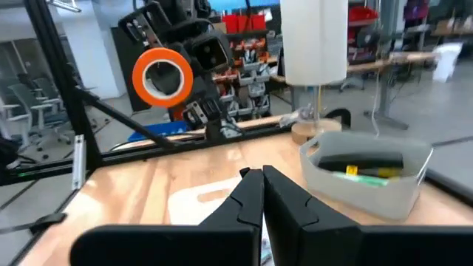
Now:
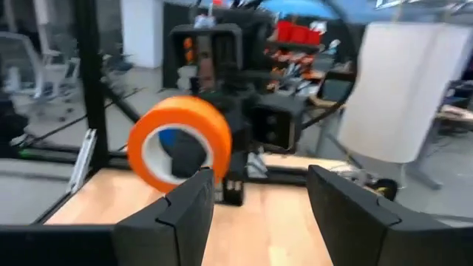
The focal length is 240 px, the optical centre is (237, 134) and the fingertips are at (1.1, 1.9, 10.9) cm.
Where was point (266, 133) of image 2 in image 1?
[210, 60]
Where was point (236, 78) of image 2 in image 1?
[173, 34]
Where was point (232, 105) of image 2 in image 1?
[179, 47]
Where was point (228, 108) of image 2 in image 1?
[178, 49]
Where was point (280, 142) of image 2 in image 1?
[219, 61]
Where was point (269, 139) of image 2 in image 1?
[212, 63]
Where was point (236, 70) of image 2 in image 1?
[169, 27]
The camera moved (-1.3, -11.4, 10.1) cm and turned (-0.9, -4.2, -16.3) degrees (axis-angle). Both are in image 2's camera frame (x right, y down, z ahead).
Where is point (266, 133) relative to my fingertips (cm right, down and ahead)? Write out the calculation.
Match in image 1: (210, 60)
Lens distortion: small
Without the rotation = (210, 60) rotated by (0.9, 4.2, 16.3) degrees = (250, 54)
Disparity in y = 54 − 133 = -79 px
Pixels from centre = 54 − 134 = -80 px
Depth = (focal length × move down − pixels from centre × move ahead) ÷ disparity = (240 × (-11.4) − (-80) × 10.1) ÷ (-79) = (-2736 − (-808)) ÷ (-79) = -1928 ÷ (-79) = 24.4 cm
Right of the camera = (x − centre x) × depth ÷ focal length = (266 − 237) × 24.4 ÷ 240 = 2.9 cm
Down from the camera = (y − centre y) × depth ÷ focal length = (133 − 134) × 24.4 ÷ 240 = -0.1 cm
From the fingertips = (right, down, depth) − fingertips = (2.9, -0.1, 24.4) − (1.1, 1.9, 10.9) = (1.8, -2.0, 13.5) cm
Between the fingers? no
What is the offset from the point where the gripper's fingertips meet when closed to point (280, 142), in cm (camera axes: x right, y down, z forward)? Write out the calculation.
Match in image 1: (219, 61)
Lens distortion: small
Without the rotation = (219, 61) rotated by (0.9, 4.2, 16.3) degrees = (258, 57)
Disparity in y = 57 − 142 = -85 px
Pixels from centre = 57 − 134 = -77 px
Depth = (focal length × move down − pixels from centre × move ahead) ÷ disparity = (240 × (-11.4) − (-77) × 10.1) ÷ (-85) = (-2736 − (-777.7)) ÷ (-85) = -1958.3 ÷ (-85) = 23.0 cm
Right of the camera = (x − centre x) × depth ÷ focal length = (280 − 237) × 23.0 ÷ 240 = 4.1 cm
Down from the camera = (y − centre y) × depth ÷ focal length = (142 − 134) × 23.0 ÷ 240 = 0.8 cm
From the fingertips = (right, down, depth) − fingertips = (4.1, 0.8, 23.0) − (1.1, 1.9, 10.9) = (3.0, -1.1, 12.1) cm
Between the fingers? no
